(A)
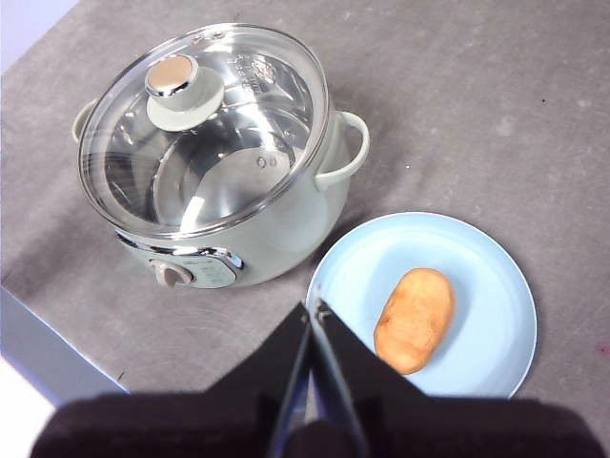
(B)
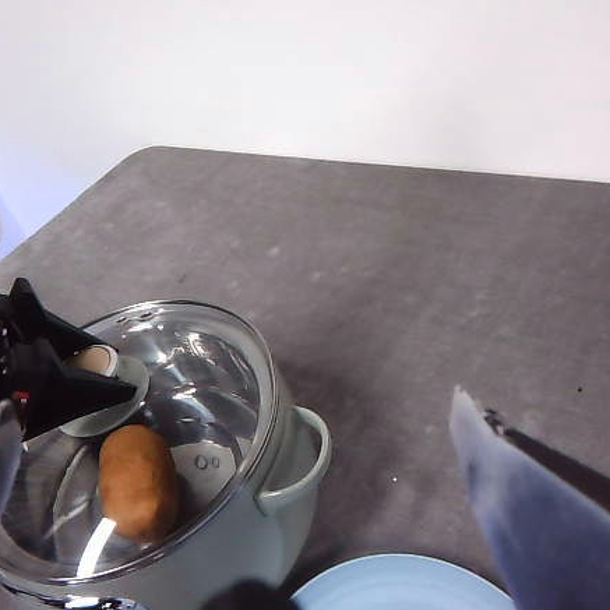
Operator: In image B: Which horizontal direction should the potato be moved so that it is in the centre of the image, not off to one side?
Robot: right
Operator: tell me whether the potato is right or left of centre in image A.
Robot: right
